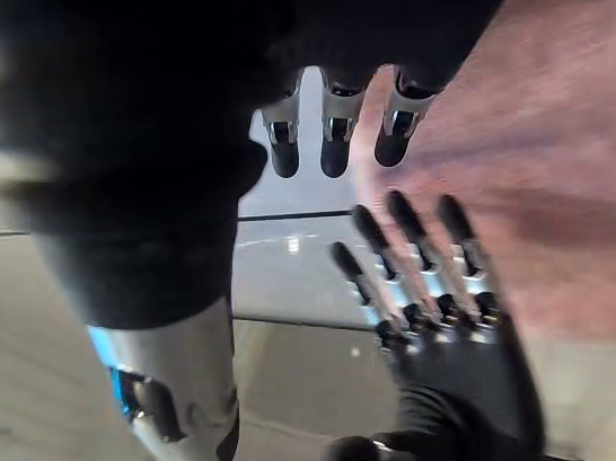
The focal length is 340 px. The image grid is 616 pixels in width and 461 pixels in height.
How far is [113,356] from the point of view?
0.218 ft

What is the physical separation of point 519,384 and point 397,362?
7.0 cm

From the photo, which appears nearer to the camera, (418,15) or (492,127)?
(418,15)

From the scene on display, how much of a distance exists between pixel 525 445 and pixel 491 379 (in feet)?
0.123

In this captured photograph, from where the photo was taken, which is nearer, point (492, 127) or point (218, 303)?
point (218, 303)

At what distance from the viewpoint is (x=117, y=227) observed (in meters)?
0.051

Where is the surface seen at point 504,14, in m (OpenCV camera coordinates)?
(0.092, -0.101, 0.168)

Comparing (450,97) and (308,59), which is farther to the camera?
(450,97)

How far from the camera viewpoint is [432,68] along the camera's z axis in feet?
0.281

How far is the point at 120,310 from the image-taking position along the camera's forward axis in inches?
2.33

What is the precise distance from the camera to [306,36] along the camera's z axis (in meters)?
0.062

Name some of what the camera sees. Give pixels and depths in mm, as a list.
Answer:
- towel (571,158): 201 mm

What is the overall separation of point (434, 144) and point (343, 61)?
0.561 ft

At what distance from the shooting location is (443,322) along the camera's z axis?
0.224 m

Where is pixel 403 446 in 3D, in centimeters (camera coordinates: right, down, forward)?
(4.9, 11.2, 17.1)

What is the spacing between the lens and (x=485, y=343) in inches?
8.16

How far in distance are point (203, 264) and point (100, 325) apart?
0.023 metres

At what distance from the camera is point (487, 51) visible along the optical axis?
181mm
